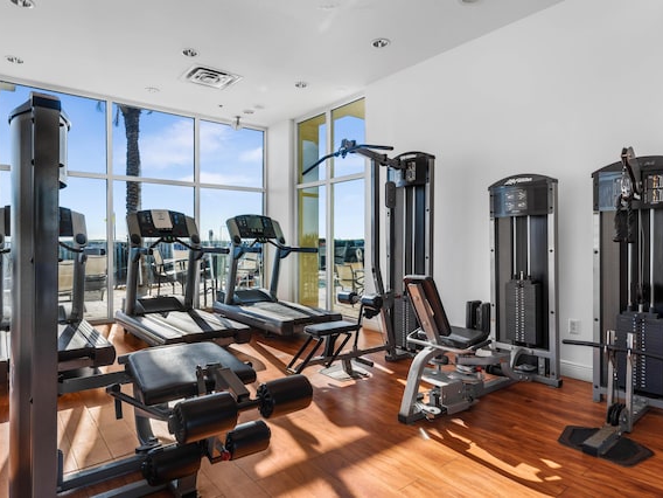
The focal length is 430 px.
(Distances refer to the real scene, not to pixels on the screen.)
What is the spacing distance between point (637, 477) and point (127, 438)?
2.65 metres

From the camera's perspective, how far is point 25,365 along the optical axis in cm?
141

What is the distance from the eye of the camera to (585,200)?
11.2 ft

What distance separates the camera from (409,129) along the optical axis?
4918 mm

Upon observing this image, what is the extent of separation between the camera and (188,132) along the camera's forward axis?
687cm

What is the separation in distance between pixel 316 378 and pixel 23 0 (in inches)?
156

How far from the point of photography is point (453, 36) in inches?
165

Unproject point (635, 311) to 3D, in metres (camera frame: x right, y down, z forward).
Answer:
(2.03, 0.42, 2.89)

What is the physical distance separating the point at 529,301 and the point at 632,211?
998 mm

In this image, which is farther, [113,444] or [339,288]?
[339,288]

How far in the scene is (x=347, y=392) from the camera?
10.7 feet

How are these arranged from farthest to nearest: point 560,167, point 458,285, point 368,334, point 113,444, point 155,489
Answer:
point 368,334
point 458,285
point 560,167
point 113,444
point 155,489

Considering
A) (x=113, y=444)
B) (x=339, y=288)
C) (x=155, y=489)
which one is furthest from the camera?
(x=339, y=288)

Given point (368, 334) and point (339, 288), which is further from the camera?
point (339, 288)

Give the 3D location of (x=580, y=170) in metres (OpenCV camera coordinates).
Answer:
(1.99, -0.63, 3.46)

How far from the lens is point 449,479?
6.77ft

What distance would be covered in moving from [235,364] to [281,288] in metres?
5.47

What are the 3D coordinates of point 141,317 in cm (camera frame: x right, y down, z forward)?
(-206, 74, 471)

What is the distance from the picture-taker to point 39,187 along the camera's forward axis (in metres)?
1.38

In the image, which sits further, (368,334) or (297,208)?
(297,208)

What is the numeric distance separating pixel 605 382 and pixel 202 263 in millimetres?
5412

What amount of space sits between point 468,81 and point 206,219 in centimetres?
451

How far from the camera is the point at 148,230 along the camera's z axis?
466cm
